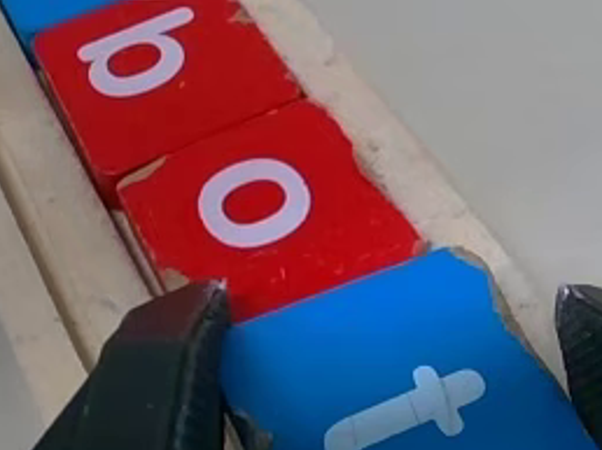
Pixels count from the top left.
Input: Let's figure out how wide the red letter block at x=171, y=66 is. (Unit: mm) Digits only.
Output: 30
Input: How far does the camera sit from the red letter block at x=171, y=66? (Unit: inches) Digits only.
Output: 5.2
